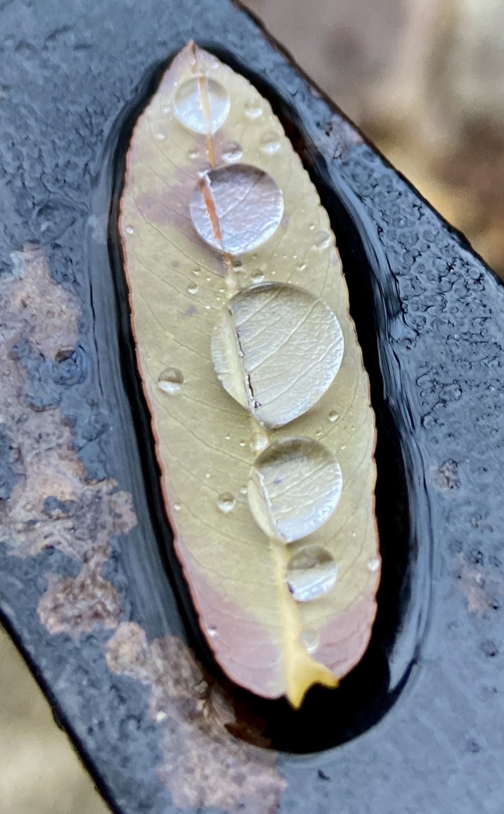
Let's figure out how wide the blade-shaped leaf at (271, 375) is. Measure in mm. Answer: 11 mm
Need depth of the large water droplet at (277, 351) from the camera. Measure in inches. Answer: 1.9 in
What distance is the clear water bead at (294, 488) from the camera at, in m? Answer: 0.047 m
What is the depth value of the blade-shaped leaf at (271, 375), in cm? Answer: 4.8 cm
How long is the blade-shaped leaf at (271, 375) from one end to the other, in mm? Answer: 35 mm
